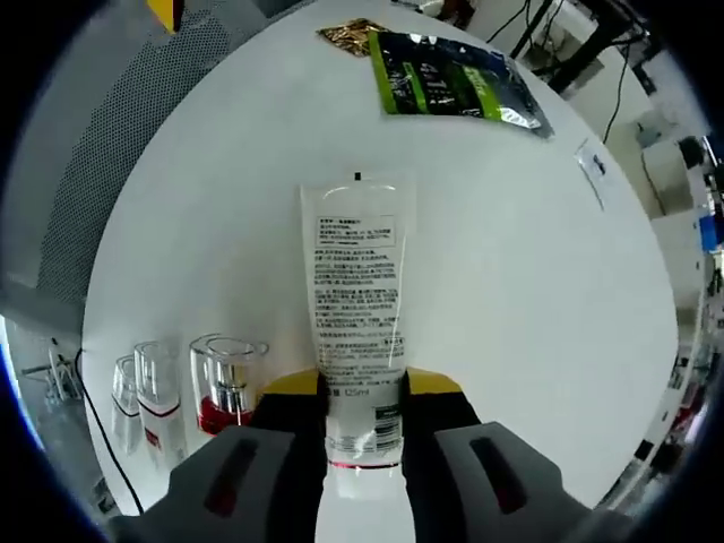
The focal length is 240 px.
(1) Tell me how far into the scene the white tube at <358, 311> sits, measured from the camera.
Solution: around 9.9 centimeters
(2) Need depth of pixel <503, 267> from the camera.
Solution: around 12.8 centimeters
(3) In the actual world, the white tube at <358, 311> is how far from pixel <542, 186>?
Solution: around 16.0 centimeters
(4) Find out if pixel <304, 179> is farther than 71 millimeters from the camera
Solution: yes
